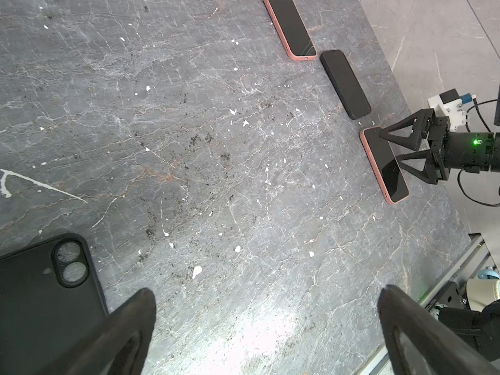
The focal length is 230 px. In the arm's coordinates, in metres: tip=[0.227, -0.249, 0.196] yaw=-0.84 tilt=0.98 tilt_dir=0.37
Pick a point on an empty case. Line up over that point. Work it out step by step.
Empty case: pixel (36, 297)
Where the gripper would land: (187, 293)
Gap right in the image ≈ -0.121 m
Gap up in the image ≈ -0.002 m
Image right, in the arm's axes = (cos(yaw), sin(yaw)) = (cos(-0.84), sin(-0.84)) = (0.667, -0.745)
Image up, in the arm's axes = (-sin(yaw), cos(yaw)) = (0.745, 0.667)
Move = gap right × image right + gap up × image up = -0.121 × (0.667, -0.745) + (-0.002) × (0.745, 0.667) = (-0.082, 0.089) m
Goal = tip + move = (0.227, -0.249) + (-0.082, 0.089) = (0.145, -0.160) m
Distance to move = √((-0.082)² + 0.089²) = 0.121 m
Lined up already (within 0.02 m)? 0.121 ≥ 0.02, so no
